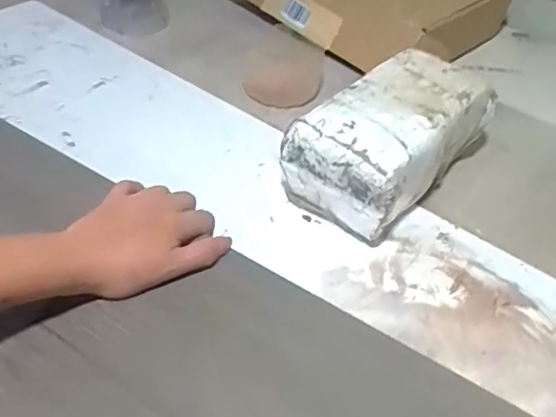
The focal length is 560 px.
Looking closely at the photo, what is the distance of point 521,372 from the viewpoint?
1.543ft

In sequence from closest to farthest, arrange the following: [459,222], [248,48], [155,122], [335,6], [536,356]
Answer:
1. [536,356]
2. [459,222]
3. [155,122]
4. [248,48]
5. [335,6]

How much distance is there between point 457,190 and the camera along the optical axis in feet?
2.091

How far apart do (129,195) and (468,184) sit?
0.391 metres

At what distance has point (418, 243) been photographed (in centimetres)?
56.9

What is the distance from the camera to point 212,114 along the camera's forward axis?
704 millimetres

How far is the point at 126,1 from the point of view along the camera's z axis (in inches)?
33.59

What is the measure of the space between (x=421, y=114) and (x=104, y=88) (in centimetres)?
41.2

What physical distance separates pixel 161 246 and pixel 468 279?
30.1cm

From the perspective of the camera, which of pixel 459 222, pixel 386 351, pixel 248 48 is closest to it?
pixel 386 351

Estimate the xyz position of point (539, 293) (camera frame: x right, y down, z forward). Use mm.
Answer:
(250, 81, 539)

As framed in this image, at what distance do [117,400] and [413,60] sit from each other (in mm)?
463

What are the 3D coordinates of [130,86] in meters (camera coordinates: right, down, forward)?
(-0.192, -0.159, 0.735)

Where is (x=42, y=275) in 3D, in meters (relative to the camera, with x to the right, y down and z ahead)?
(-0.149, 0.043, 0.358)

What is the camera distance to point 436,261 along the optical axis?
1.818 feet

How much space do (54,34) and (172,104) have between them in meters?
0.257

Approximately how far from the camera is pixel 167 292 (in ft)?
1.362

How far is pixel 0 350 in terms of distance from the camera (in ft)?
1.222

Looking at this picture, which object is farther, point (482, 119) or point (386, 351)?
point (482, 119)

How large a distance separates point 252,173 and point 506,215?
11.25 inches

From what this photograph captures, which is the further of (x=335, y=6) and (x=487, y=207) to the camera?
(x=335, y=6)

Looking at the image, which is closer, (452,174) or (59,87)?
(452,174)

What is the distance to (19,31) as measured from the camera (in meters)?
0.839
